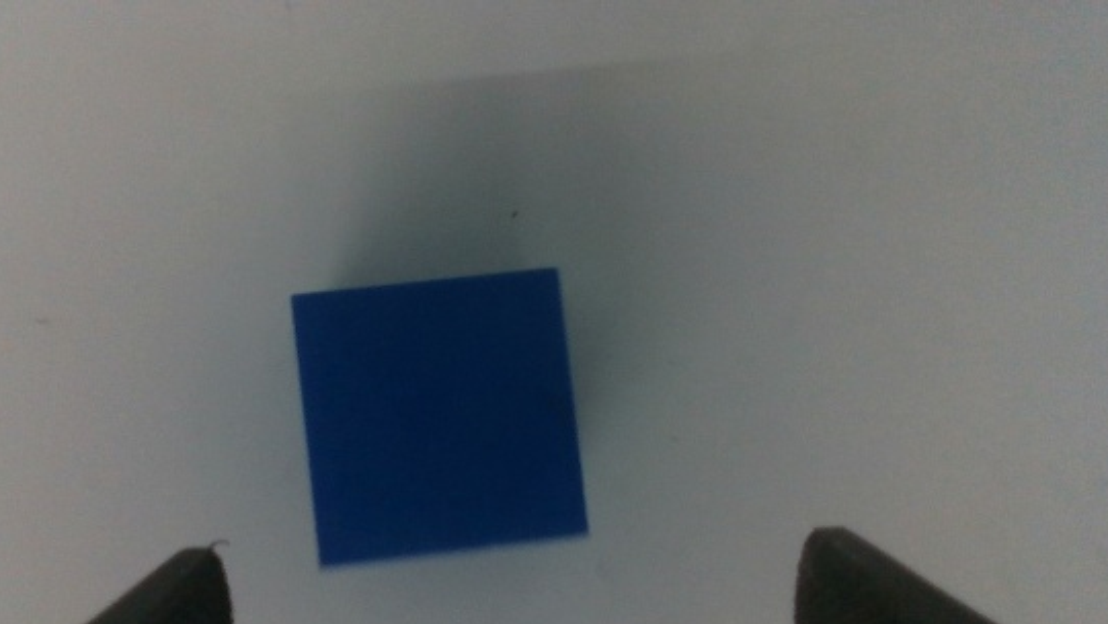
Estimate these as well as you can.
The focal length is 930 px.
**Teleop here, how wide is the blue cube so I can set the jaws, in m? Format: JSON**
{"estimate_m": 0.051}

